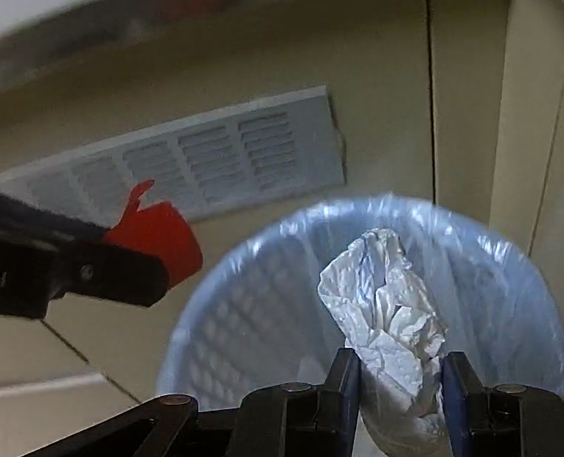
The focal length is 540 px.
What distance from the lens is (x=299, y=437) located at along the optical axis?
0.09 m

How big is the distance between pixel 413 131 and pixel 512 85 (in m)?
0.07

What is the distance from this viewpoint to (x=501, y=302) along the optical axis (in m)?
0.32

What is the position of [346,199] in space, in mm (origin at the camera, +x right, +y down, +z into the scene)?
(44, -20, 374)

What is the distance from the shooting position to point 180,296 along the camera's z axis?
44.5 centimetres

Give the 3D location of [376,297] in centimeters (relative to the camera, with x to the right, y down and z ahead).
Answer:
(2.6, 1.9, 14.8)

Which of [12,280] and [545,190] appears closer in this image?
[12,280]

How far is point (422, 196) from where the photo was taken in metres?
0.38

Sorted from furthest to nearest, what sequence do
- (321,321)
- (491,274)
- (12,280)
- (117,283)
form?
1. (321,321)
2. (491,274)
3. (117,283)
4. (12,280)

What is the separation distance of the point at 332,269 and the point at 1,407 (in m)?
0.60

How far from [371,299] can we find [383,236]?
0.076ft

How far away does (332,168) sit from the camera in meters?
0.35

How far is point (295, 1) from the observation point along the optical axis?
0.26m

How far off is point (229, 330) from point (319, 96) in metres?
0.17

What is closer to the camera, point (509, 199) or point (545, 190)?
point (545, 190)

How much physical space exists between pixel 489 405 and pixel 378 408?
1.59 inches

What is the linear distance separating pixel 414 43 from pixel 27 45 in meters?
0.21

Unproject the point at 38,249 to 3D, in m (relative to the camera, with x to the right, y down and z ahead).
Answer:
(-0.061, 0.005, 0.128)

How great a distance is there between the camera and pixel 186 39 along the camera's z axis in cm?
27.5

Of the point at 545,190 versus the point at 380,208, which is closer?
the point at 545,190

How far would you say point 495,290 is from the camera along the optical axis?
12.57 inches

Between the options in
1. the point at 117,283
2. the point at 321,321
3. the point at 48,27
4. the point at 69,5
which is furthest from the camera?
the point at 321,321

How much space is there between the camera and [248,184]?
14.15 inches
